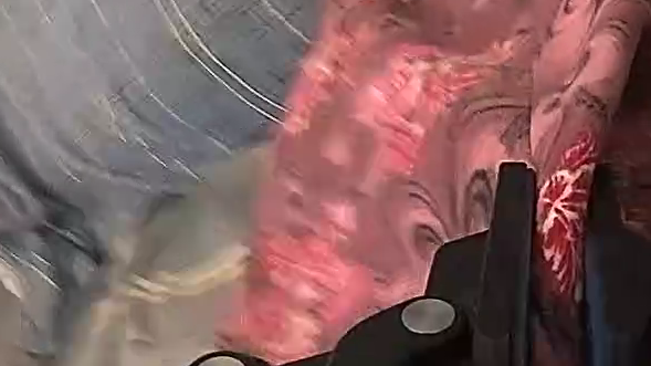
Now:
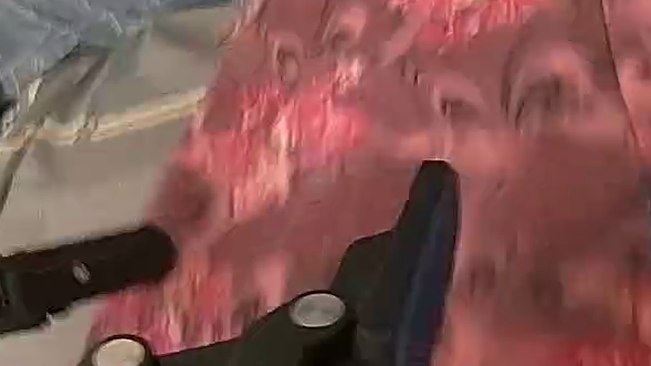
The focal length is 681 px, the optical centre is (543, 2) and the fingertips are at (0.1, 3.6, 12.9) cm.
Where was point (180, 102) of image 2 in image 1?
[233, 257]
